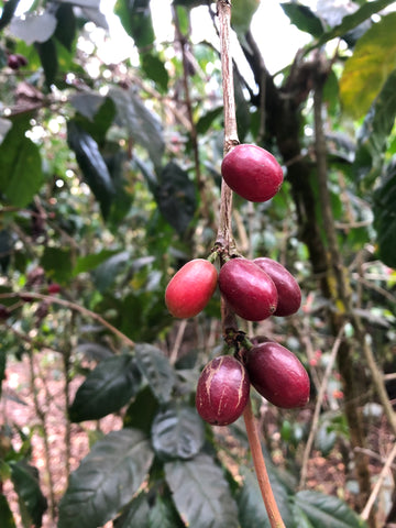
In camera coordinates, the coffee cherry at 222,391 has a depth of 5.2 inches.
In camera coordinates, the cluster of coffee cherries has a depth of 5.3 inches.
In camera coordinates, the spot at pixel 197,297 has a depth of 5.5 inches.
